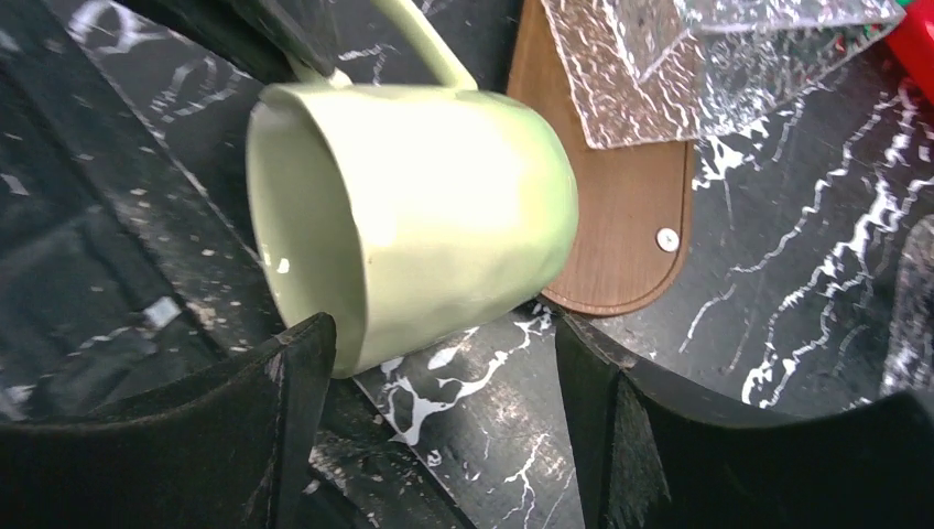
What's the range from the camera to the green mug?
11.7 centimeters
Where does the wooden tray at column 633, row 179 sit laterally compared with the fingertips?
right 8.8 centimeters
How far past the fingertips, in the pointing direction, is the wooden tray?
9.4 centimeters
Exercise: find the lateral displacement from the fingertips to the green mug.
left 0.5 centimeters
